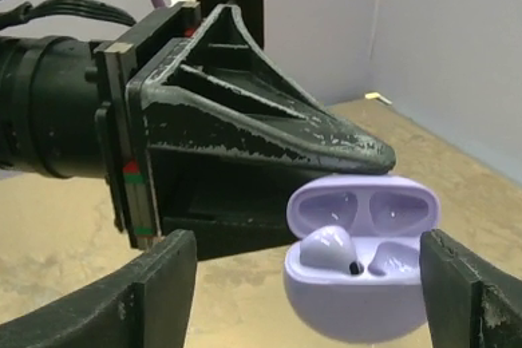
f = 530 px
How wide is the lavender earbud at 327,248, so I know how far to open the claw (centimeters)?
Around 1.6 centimeters across.
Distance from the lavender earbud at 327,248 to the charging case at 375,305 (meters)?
Best guess: 0.022 meters.
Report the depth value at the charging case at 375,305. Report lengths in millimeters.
It's 155 millimeters away.
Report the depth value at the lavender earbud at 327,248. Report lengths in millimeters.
154 millimeters from the camera.
